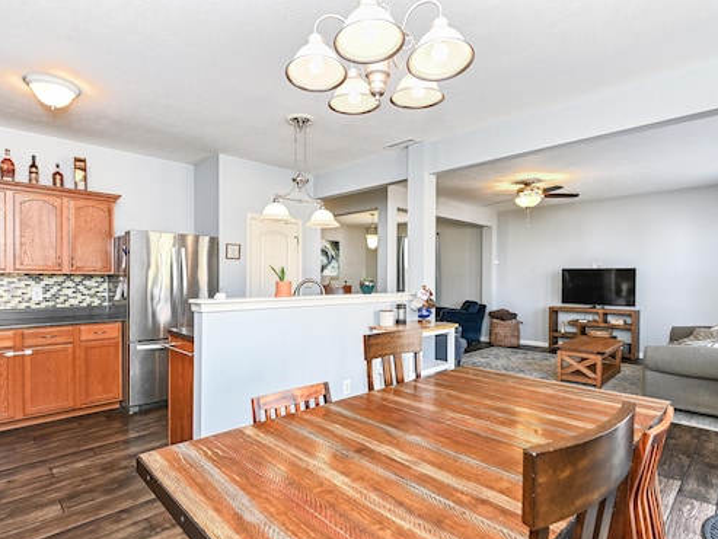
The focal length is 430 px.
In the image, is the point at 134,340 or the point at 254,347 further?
the point at 134,340

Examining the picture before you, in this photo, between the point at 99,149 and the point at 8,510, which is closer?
the point at 8,510

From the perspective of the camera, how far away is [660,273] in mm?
6916

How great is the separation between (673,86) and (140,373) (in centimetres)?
491

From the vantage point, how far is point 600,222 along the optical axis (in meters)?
7.52

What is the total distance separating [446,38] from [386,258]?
4604 millimetres

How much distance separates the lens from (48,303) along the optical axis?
4187mm

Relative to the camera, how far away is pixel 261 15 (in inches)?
89.9

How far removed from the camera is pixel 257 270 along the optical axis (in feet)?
17.0

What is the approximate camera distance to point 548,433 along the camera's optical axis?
1.47 metres

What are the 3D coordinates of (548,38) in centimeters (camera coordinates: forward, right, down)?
(253, 109, -132)

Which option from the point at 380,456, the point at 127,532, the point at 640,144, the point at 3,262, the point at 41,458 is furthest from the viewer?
the point at 640,144

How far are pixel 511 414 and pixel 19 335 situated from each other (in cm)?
393

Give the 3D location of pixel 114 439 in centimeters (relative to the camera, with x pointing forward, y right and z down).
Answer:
(334, -197, 137)

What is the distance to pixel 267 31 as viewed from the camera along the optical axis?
2.43 meters

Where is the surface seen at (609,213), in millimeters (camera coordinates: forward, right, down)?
(7422, 4252, -943)

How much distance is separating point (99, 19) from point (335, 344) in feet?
8.82

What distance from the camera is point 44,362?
3.66 meters

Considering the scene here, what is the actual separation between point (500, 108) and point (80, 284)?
4394 mm

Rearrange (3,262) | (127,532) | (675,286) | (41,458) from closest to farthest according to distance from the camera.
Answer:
(127,532), (41,458), (3,262), (675,286)

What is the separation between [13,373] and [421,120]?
4086 millimetres

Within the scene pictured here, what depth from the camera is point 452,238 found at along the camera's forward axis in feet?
31.4
